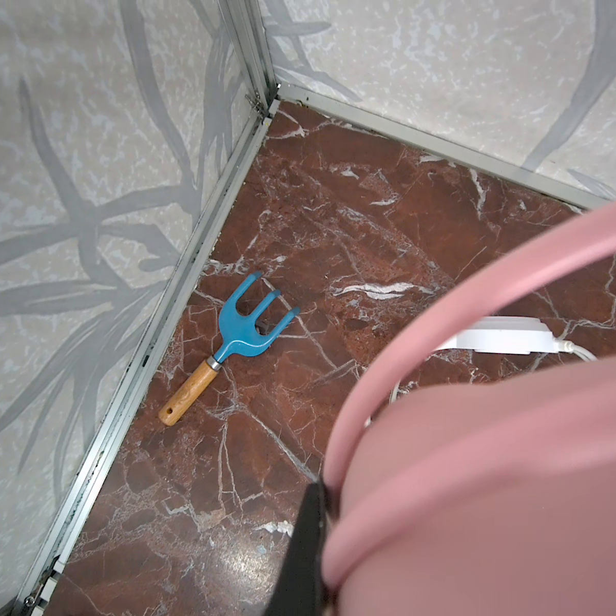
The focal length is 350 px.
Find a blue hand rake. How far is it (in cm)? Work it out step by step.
Position in the image: (244, 341)
Edges: (162, 421), (277, 290)
Span in pixels = √((277 − 162)² + (421 − 290)²) = 174 px
Physical span ≈ 19.1 cm
Distance = focal length × physical span ÷ span in pixels = 350 × 19.1 ÷ 174 = 38.4 cm
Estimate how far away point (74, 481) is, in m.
0.45
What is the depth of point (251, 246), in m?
0.45
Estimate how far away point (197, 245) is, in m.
0.49
